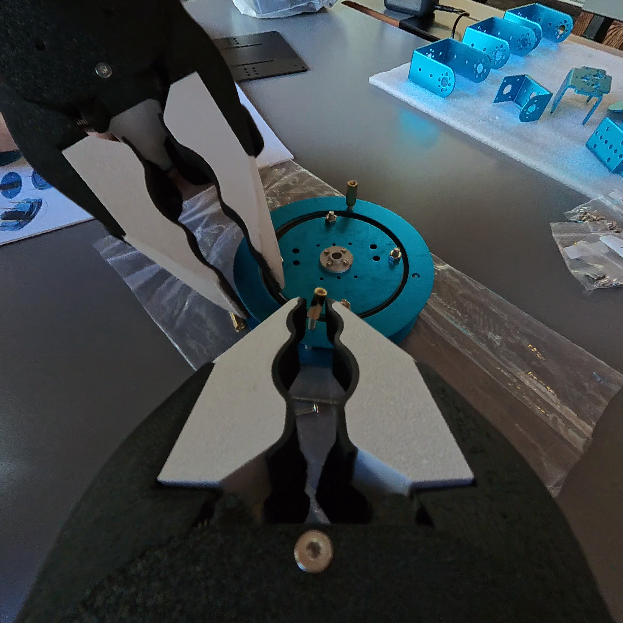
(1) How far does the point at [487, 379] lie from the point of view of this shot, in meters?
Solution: 0.171 meters.
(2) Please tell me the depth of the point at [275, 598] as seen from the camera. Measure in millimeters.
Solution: 41 millimeters.
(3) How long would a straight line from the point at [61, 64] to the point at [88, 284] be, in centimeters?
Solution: 12.7 centimeters.
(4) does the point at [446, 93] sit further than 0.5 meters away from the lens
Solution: No.
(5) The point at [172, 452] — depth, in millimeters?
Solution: 68 millimeters.
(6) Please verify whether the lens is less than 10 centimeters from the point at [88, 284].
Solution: No.
